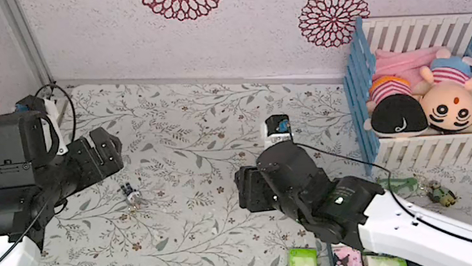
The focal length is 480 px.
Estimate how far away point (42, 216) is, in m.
0.515
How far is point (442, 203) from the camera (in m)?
1.004
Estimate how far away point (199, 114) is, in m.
1.179
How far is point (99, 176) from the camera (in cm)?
65.9
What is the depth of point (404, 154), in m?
1.030
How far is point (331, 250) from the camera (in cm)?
88.3
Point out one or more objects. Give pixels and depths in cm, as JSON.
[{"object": "peach face plush doll", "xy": [448, 87], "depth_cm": 104.2}, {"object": "pink plush doll", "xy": [399, 70], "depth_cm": 113.9}, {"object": "sloth figure keychain", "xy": [444, 196], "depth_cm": 100.9}, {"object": "black-haired plush doll", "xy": [397, 112], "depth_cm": 101.6}]
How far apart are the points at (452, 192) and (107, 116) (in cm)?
81.7
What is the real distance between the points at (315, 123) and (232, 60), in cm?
27.1
